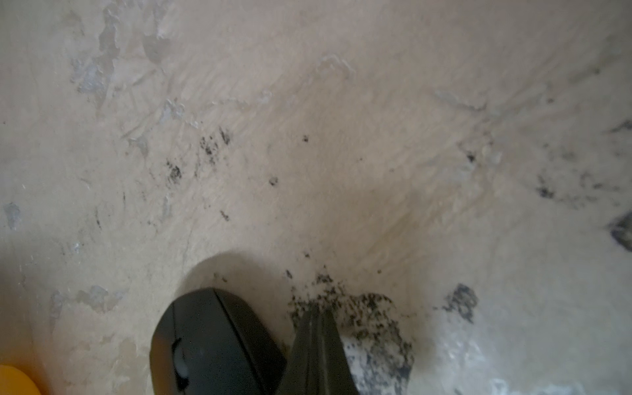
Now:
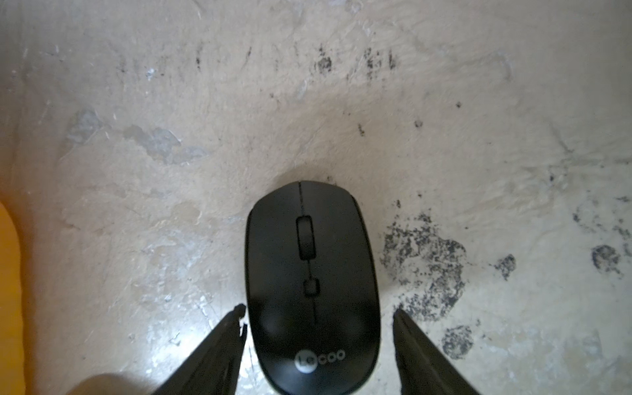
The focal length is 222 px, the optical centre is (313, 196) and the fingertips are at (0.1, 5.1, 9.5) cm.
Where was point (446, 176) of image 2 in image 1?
[327, 221]
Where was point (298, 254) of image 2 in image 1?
[176, 385]
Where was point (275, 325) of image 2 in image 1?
out of view
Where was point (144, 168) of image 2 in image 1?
[94, 322]
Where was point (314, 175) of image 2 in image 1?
[203, 278]
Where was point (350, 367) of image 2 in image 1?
out of view
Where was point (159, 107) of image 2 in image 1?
[88, 269]
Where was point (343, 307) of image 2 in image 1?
out of view
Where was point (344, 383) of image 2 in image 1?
out of view
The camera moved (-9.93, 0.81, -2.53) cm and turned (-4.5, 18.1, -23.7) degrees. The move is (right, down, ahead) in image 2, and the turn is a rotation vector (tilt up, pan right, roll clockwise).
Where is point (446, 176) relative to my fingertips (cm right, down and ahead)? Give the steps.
Match in image 1: (327, 221)
Lens distortion: small
Without the rotation = (327, 221) rotated by (4.5, -18.1, 23.7) degrees = (250, 193)
Disparity in x = 250 - 446 = -196 px
Pixels from centre = 250 - 313 = -63 px
Depth = (focal length * move right - pixels from centre * move ahead) / disparity = (222 * (-9.93) - (-63) * (-2.53)) / (-196) = (-2204.46 - 159.39) / (-196) = -2363.85 / (-196) = 12.1 cm
Right of the camera = (x - centre x) * depth / focal length = (446 - 313) * 12.1 / 222 = 7.2 cm
Down from the camera = (y - centre y) * depth / focal length = (176 - 196) * 12.1 / 222 = -1.1 cm
From the fingertips = (right, down, depth) - fingertips = (7.2, -1.1, 12.1) - (0.1, 5.1, 9.5) = (7.1, -6.2, 2.6) cm
Between the fingers? no
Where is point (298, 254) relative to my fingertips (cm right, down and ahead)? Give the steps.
Match in image 1: (176, 385)
Lens distortion: small
Without the rotation = (176, 385) rotated by (4.5, -18.1, 23.7) degrees = (-27, 313)
Disparity in x = -27 - 298 = -325 px
Pixels from centre = -27 - 313 = -340 px
Depth = (focal length * move right - pixels from centre * move ahead) / disparity = (222 * (-9.93) - (-340) * (-2.53)) / (-325) = (-2204.46 - 860.2) / (-325) = -3064.66 / (-325) = 9.4 cm
Right of the camera ~ -0.6 cm
Down from the camera ~ 2.3 cm
From the fingertips = (right, down, depth) - fingertips = (-0.6, 2.3, 9.4) - (0.1, 5.1, 9.5) = (-0.7, -2.8, -0.1) cm
Between the fingers? no
